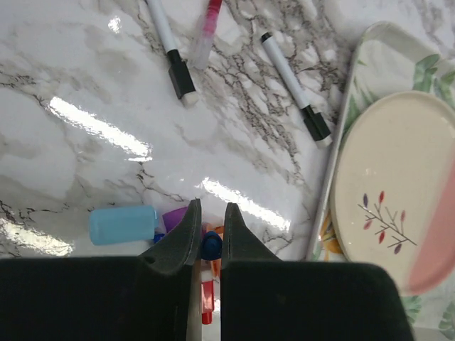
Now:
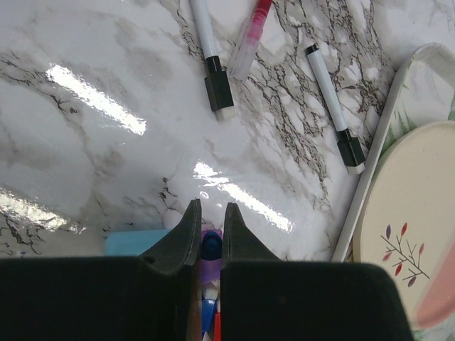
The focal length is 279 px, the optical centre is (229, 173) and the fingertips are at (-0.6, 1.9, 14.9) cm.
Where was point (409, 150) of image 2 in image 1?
[375, 122]
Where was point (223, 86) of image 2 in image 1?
[184, 74]
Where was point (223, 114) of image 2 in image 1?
[187, 99]
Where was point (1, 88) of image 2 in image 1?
out of view
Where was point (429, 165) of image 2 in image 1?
[398, 135]
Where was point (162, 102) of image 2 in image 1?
[132, 94]
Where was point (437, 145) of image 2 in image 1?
[403, 115]
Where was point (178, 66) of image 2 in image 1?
[143, 62]
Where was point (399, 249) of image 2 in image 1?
[379, 217]
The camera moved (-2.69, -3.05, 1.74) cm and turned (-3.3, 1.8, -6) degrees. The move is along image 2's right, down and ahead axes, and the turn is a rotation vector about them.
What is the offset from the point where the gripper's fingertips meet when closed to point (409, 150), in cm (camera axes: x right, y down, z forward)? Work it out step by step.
Same point in image 1: (375, 122)
Lens distortion: small
With the camera's turn undone = (375, 122) rotated by (3.3, -1.8, 6) degrees = (371, 121)
Disparity in x = 371 − 409 = -38 px
Pixels from centre = 371 − 229 = 142 px
Depth = (focal length × move right − pixels from centre × move ahead) ÷ disparity = (279 × (-2.69) − 142 × 1.74) ÷ (-38) = (-750.51 − 247.08) ÷ (-38) = -997.59 ÷ (-38) = 26.3 cm
Right of the camera ≈ 17.2 cm
Down from the camera ≈ -2.2 cm
From the fingertips = (right, down, depth) − fingertips = (17.2, -2.2, 26.3) − (-0.6, 1.9, 14.9) = (17.8, -4.1, 11.4) cm
Between the fingers? no
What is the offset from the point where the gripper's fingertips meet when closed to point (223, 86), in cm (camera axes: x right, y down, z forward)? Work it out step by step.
Same point in image 1: (184, 74)
Lens distortion: small
With the camera's turn undone = (184, 74) rotated by (3.3, -1.8, 6) degrees = (186, 50)
Disparity in x = 186 − 223 = -37 px
Pixels from centre = 186 − 229 = -43 px
Depth = (focal length × move right − pixels from centre × move ahead) ÷ disparity = (279 × (-2.69) − (-43) × 1.74) ÷ (-37) = (-750.51 − (-74.82)) ÷ (-37) = -675.69 ÷ (-37) = 18.3 cm
Right of the camera = (x − centre x) × depth ÷ focal length = (223 − 229) × 18.3 ÷ 279 = -0.4 cm
Down from the camera = (y − centre y) × depth ÷ focal length = (86 − 173) × 18.3 ÷ 279 = -5.7 cm
From the fingertips = (right, down, depth) − fingertips = (-0.4, -5.7, 18.3) − (-0.6, 1.9, 14.9) = (0.2, -7.6, 3.4) cm
Between the fingers? no
